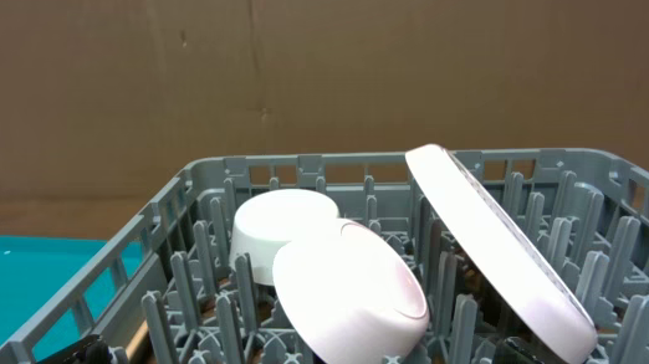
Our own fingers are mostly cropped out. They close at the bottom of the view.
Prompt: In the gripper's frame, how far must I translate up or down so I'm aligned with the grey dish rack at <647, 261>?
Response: down 130 millimeters

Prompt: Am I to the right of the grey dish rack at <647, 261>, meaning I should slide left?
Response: nope

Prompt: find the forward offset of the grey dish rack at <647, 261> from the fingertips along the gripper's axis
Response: about 256 millimeters

